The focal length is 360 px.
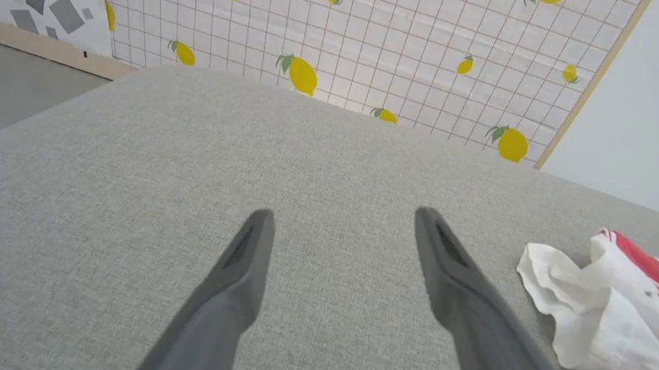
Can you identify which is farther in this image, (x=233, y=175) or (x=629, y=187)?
(x=629, y=187)

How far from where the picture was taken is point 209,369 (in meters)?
0.064

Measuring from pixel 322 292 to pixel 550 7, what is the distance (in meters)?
0.858

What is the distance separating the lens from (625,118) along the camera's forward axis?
970 mm

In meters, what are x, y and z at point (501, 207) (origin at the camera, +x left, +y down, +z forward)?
(-0.162, 0.021, 0.335)

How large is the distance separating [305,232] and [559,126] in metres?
0.883

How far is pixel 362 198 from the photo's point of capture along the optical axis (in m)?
0.295

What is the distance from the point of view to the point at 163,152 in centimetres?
29.4

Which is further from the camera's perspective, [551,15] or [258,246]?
[551,15]

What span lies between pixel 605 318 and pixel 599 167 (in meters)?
1.119

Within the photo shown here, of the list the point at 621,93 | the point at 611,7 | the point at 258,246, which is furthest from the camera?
the point at 621,93

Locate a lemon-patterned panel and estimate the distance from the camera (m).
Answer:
(376,15), 0.846 m

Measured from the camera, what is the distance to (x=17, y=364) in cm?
15.6

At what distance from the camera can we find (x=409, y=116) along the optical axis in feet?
3.124

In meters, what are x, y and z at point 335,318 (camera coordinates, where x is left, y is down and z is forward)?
(-0.004, 0.077, 0.205)

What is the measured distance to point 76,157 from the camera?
270 mm

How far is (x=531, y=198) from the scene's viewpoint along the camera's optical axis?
0.370 metres

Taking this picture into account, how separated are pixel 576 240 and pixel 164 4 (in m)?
1.035
